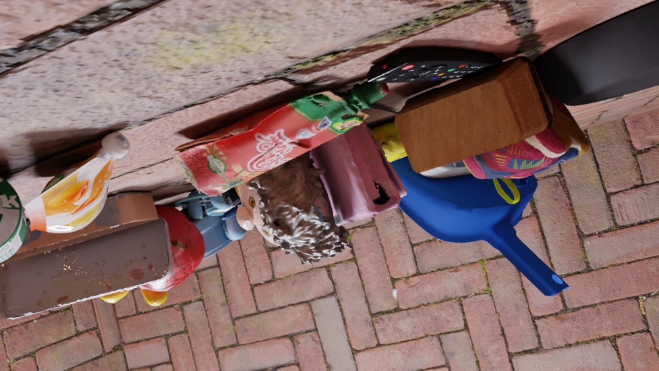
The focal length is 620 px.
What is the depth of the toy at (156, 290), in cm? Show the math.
Opposite edges: (170, 205), (113, 303)
Physical span across the line of sight ≈ 14.4 cm
Apparent span = √((170 − 113)² + (303 − 205)²) = 113 px
Depth = focal length × physical span / apparent span = 620 × 14.4 / 113 = 79.0 cm
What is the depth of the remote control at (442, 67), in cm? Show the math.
Opposite edges: (373, 64), (501, 64)
Physical span across the line of sight ≈ 8.5 cm
Apparent span = 501 − 373 = 128 px
Depth = focal length × physical span / apparent span = 620 × 8.5 / 128 = 41.2 cm
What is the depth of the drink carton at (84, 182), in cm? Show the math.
Opposite edges: (30, 230), (129, 142)
Physical span across the line of sight ≈ 8.6 cm
Apparent span = √((129 − 30)² + (230 − 142)²) = 132 px
Depth = focal length × physical span / apparent span = 620 × 8.6 / 132 = 40.4 cm
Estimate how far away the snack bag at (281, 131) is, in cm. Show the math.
Opposite edges: (185, 174), (388, 89)
Physical span across the line of sight ≈ 15.4 cm
Apparent span = √((388 − 185)² + (174 − 89)²) = 220 px
Depth = focal length × physical span / apparent span = 620 × 15.4 / 220 = 43.4 cm
